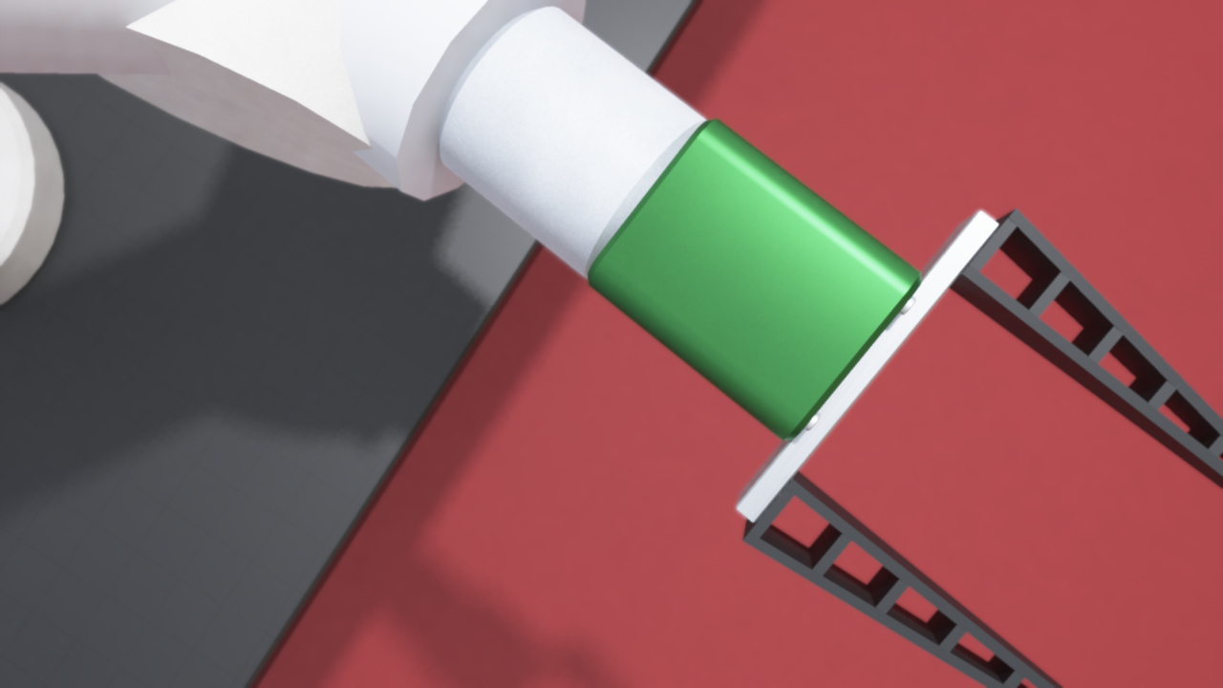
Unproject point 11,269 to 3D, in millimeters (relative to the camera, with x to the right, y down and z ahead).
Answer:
(-273, -34, 459)

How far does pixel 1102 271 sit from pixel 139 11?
1.131m

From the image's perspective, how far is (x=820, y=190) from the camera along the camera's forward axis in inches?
44.64

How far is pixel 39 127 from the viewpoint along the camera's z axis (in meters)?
0.474

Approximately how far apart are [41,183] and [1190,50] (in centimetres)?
120.3

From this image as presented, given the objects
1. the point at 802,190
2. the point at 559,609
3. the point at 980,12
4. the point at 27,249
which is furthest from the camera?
the point at 980,12

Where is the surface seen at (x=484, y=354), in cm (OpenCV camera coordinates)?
(-13.8, 1.1, 109.8)

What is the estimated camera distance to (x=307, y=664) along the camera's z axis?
3.469 ft

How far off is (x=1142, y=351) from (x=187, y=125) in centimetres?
43.2

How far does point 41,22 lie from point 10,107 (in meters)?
0.294

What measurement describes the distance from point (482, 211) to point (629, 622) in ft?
2.268

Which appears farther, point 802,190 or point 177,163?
point 177,163

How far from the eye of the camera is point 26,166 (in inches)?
17.81

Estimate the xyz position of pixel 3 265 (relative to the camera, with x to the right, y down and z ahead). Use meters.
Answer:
(-0.272, -0.035, 0.451)

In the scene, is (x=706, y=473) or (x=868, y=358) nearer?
(x=868, y=358)

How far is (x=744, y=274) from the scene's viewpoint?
229mm

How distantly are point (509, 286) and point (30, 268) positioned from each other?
22.3cm

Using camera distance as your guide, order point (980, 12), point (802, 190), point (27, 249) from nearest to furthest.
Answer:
point (802, 190) → point (27, 249) → point (980, 12)

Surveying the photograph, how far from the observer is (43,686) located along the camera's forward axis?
1.519 feet

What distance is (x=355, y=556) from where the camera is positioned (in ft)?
3.512

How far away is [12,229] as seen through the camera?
449mm

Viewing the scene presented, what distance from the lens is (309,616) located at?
106.2 centimetres

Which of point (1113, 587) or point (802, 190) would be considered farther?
point (1113, 587)
